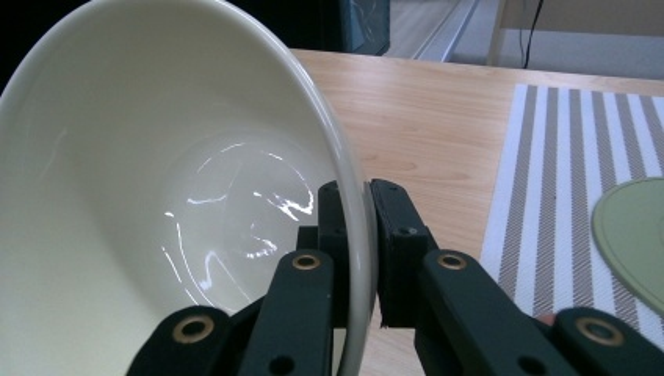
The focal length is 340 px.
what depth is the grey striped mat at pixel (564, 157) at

32.3 cm.

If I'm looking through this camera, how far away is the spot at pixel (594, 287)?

22.7 cm.

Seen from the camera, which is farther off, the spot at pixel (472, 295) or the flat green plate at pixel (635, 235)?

The flat green plate at pixel (635, 235).

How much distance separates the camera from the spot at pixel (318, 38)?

138.8 cm.

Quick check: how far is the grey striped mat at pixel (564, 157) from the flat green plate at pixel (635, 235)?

9.9 cm.

